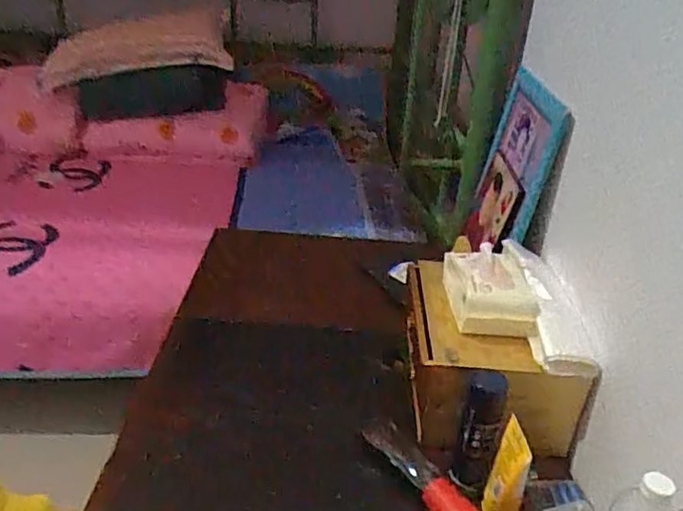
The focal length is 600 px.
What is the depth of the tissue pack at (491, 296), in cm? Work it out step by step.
Edge pixels: (445, 291), (535, 292)
Physical size ≈ 14.6 cm
Size in pixels = √((535 − 445)² + (292 − 291)²) = 90 px
Distance from the camera = focal length × physical size / size in pixels = 600 × 14.6 / 90 = 97.3 cm
